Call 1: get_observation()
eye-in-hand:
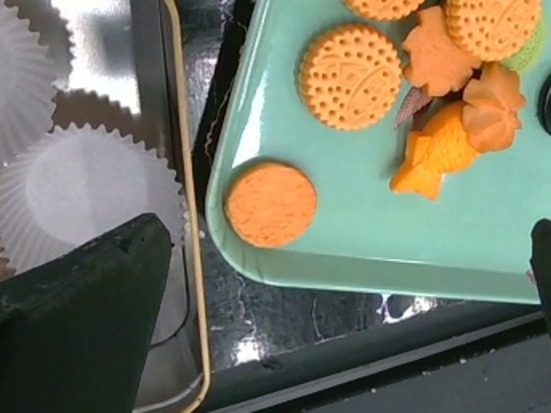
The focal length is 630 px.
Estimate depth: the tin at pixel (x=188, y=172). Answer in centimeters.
22.7
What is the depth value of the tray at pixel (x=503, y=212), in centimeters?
34.8
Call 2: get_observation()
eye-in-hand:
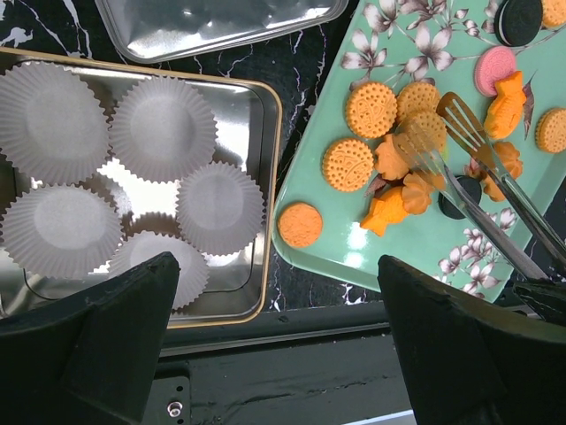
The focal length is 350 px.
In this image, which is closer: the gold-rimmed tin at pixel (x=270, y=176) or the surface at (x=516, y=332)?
surface at (x=516, y=332)
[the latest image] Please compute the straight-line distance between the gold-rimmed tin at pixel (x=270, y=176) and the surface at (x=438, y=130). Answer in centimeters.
16.7
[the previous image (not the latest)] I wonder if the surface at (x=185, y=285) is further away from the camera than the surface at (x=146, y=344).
Yes
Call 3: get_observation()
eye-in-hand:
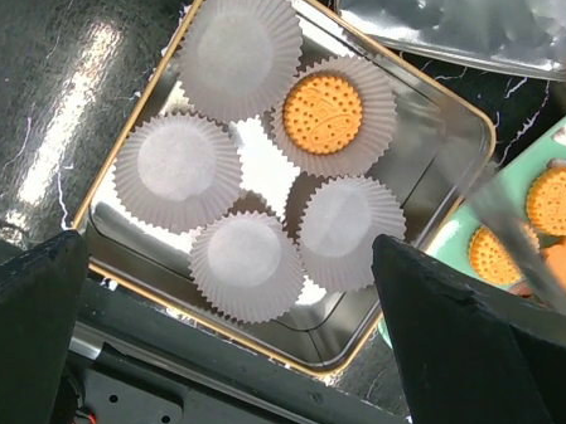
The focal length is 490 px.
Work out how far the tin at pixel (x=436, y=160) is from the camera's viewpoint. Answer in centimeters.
33.1
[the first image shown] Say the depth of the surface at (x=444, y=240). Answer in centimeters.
34.4
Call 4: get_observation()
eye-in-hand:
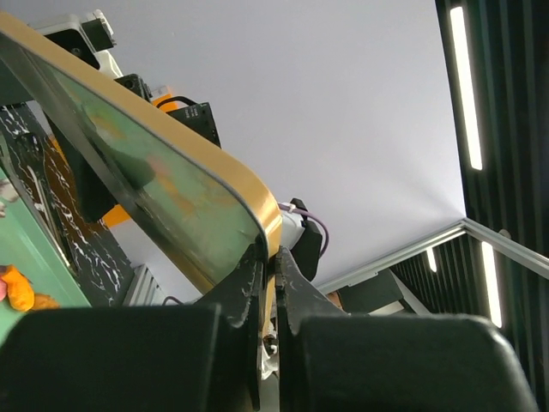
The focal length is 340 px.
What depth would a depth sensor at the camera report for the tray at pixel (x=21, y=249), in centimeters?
49.3
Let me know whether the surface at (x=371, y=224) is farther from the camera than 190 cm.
No
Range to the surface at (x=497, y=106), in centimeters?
230.7
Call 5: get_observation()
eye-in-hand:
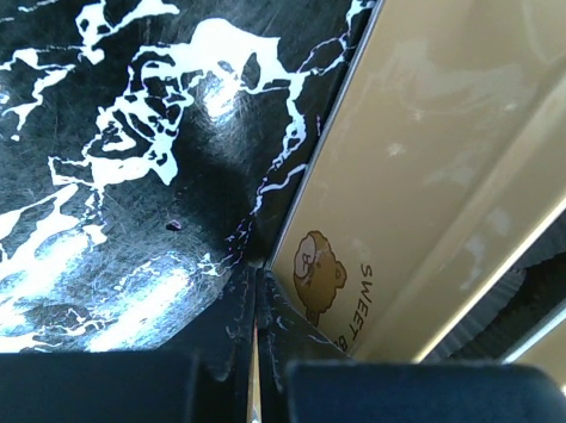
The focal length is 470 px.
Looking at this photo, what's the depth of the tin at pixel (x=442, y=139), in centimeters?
8.8
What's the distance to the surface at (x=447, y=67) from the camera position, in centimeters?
8.7
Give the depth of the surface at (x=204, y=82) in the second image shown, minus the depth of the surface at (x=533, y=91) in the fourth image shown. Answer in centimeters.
-174.9
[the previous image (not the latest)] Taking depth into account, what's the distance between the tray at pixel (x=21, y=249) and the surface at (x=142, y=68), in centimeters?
46.1
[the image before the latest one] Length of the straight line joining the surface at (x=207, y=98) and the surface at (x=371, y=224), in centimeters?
57.9
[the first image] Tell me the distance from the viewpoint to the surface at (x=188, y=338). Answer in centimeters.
30.5
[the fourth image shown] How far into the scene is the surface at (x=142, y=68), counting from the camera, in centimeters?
74.7
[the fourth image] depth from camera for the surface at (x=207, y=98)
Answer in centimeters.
79.3
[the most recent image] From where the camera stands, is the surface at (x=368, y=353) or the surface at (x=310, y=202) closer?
surface at (x=368, y=353)
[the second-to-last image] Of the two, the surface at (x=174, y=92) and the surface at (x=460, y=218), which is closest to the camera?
surface at (x=174, y=92)
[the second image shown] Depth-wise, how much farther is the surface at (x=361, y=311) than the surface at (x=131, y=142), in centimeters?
14.1
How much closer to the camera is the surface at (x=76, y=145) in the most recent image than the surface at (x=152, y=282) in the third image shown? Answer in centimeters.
19.2
